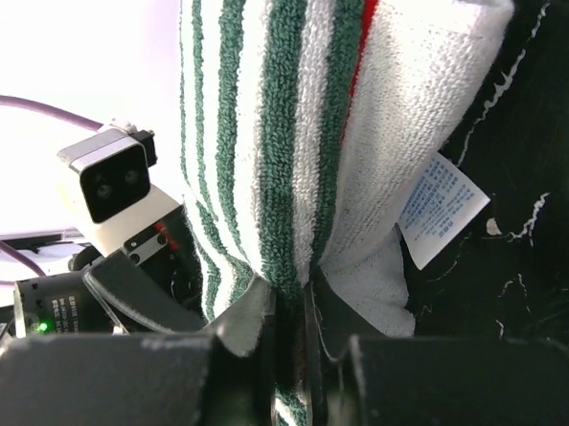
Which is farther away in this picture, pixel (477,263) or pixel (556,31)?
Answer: Looking at pixel (477,263) and pixel (556,31), the one further back is pixel (477,263).
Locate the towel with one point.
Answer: (292,129)
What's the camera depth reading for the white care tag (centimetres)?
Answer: The depth at the white care tag is 14.6 centimeters.
